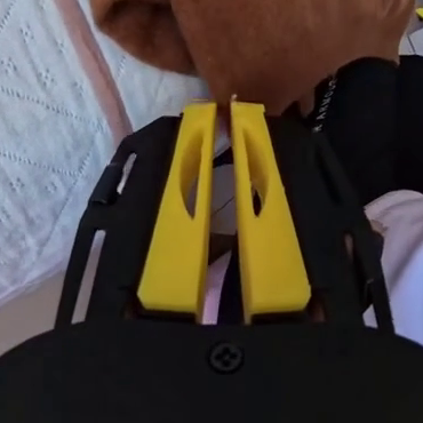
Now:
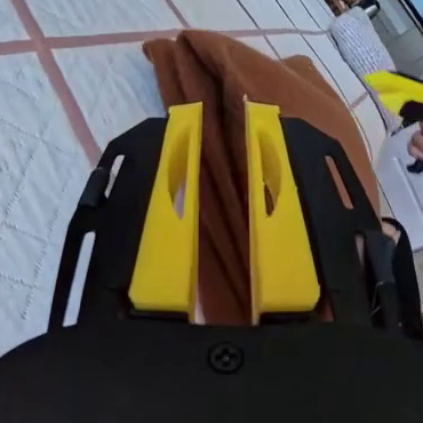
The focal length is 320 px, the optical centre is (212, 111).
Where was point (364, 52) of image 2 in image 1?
out of view
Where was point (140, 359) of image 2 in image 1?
on the gripper
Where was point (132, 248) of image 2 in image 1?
on the gripper
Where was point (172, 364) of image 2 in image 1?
on the gripper
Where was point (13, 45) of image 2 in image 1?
out of view
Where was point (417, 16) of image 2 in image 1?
out of view
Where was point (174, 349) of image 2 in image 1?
on the gripper
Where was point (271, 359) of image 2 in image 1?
on the gripper
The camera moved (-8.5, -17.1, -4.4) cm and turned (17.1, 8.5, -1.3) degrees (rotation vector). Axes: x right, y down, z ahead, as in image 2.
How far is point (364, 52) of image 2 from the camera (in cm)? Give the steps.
Same point in image 1: out of view, so can't triangulate
Estimated depth ≈ 73.6 cm
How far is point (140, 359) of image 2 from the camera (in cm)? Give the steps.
Same point in image 1: it moves with the camera, so can't triangulate
Estimated depth ≈ 4.6 cm
